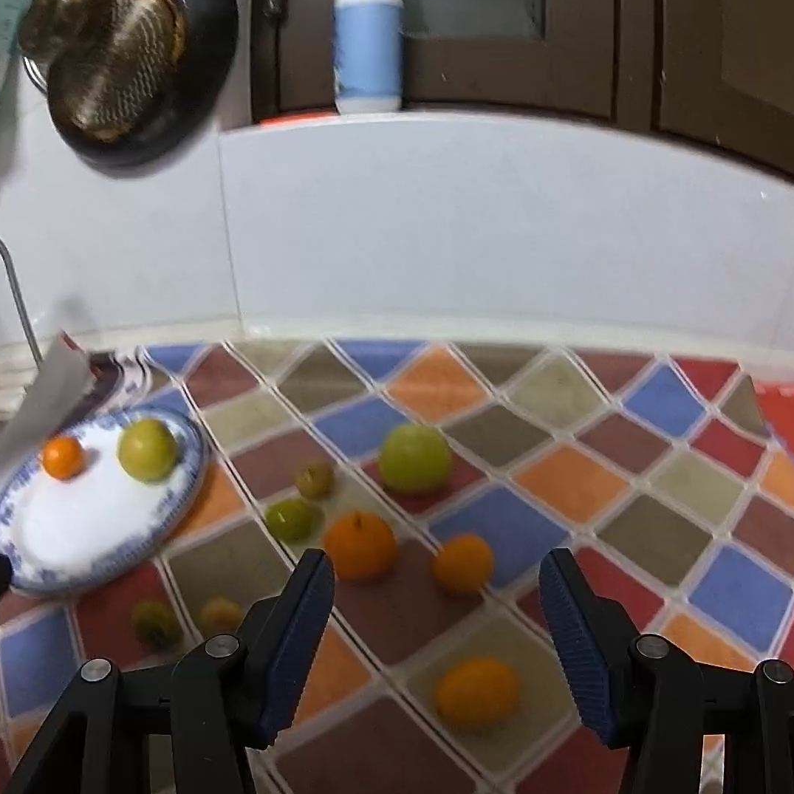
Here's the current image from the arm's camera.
Suppose you tipped the photo onto its side so its top edge faced right. Which of the yellow fruit at [476, 695] or the big green fruit at [415, 458] would sit nearer the left edge? Answer in JSON.
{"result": "the yellow fruit"}
A robot reported the yellow fruit at [476, 695] as the more distant object compared with the big green fruit at [415, 458]. Was that report accurate? Answer in JSON.
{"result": "no"}
